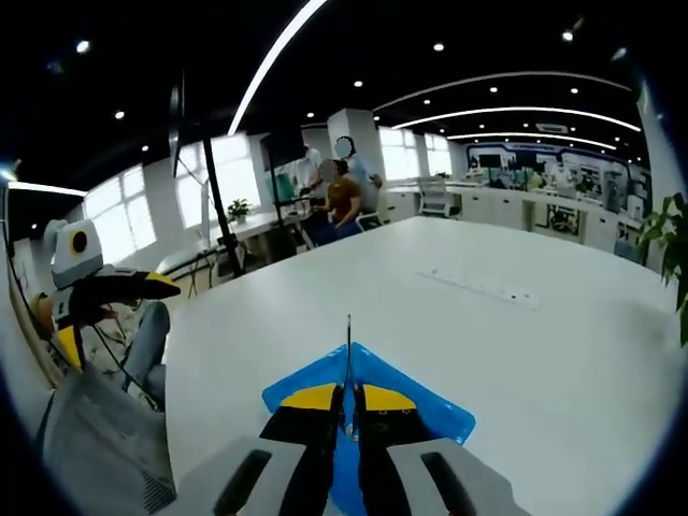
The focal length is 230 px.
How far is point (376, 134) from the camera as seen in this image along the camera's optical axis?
371.3 centimetres

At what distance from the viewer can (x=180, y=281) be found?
3.320 meters

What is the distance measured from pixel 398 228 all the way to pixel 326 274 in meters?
0.493

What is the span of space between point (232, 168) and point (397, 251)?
13.496 feet

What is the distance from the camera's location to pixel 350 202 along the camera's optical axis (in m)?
2.183

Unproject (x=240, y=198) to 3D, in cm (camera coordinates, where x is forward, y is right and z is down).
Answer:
(373.9, -199.7, -143.4)

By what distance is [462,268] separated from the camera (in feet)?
1.637

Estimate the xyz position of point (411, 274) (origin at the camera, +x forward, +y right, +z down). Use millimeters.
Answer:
(516, 150, 0)

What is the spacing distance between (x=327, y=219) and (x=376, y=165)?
2.219 metres

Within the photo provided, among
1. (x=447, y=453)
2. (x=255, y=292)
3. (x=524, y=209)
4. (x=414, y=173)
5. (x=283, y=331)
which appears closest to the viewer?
(x=447, y=453)

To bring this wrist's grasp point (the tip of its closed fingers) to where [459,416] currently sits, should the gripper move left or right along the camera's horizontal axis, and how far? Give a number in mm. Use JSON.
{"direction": "right", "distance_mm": 87}

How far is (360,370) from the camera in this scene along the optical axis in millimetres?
245

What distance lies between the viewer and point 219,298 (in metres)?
0.559

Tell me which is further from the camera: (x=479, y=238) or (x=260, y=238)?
(x=260, y=238)

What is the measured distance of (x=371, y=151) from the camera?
3749mm

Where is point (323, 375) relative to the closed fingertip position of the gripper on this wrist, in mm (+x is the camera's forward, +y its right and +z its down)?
(107, -30, 50)

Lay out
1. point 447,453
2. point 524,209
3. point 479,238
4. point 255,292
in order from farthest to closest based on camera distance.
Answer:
point 524,209, point 479,238, point 255,292, point 447,453

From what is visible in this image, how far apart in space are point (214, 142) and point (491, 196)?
447.8cm

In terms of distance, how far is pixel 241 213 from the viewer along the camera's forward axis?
8.984ft

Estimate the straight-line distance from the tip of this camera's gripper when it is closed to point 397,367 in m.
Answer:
0.167

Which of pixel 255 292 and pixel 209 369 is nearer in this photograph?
pixel 209 369

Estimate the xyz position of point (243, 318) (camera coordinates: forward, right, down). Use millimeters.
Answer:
(441, -220, 94)

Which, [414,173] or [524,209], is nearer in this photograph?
[524,209]

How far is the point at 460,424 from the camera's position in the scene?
137 millimetres

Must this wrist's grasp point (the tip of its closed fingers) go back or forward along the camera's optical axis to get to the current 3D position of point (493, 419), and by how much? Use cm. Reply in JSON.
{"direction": "forward", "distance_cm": 3.7}

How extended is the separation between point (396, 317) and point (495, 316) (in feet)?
0.570

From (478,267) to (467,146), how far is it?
7.283m
